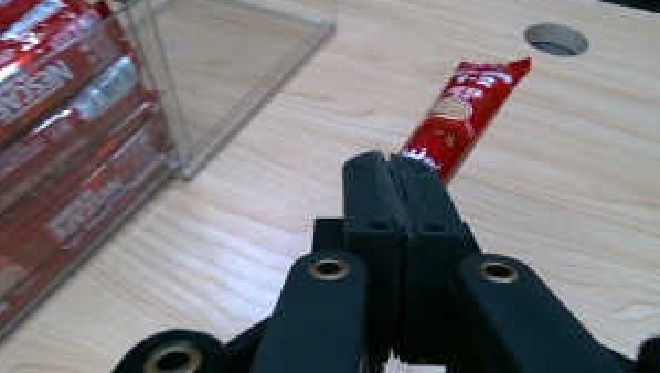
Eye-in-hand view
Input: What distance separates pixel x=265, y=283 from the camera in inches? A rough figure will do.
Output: Around 9 in.
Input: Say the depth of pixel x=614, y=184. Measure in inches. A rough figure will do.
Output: Around 11 in.
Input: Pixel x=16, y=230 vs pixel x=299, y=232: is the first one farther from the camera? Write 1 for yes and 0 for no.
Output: 0
